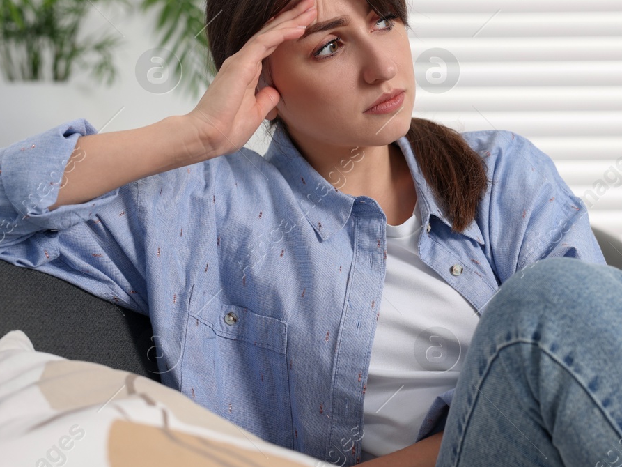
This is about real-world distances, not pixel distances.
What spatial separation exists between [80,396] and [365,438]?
0.41m

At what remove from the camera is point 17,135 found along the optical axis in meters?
1.67

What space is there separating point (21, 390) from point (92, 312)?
0.27 meters

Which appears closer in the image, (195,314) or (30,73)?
(195,314)

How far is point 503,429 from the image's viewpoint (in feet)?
2.15

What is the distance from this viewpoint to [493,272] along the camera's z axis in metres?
1.01

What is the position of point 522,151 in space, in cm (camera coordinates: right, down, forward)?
(30, -11, 110)

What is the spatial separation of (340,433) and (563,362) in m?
0.37

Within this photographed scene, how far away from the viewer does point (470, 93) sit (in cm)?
184

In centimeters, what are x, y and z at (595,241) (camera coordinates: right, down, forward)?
(37, 1, 103)

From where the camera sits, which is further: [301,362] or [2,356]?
[301,362]

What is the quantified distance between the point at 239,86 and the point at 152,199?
174mm

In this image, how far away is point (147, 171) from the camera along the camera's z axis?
2.95ft

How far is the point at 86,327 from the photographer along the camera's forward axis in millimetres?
868

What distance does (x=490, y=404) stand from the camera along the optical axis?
2.17ft

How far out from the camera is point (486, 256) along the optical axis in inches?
39.8

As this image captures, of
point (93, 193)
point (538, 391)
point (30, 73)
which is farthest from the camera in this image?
point (30, 73)

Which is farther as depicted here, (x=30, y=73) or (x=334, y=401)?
(x=30, y=73)

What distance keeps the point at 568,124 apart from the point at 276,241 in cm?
113

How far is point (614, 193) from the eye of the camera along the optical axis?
186cm

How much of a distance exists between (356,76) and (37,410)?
21.9 inches

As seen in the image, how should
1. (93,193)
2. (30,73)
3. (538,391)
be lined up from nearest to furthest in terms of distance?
(538,391) → (93,193) → (30,73)

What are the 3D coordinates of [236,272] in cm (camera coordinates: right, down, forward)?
(-9, 5, 96)
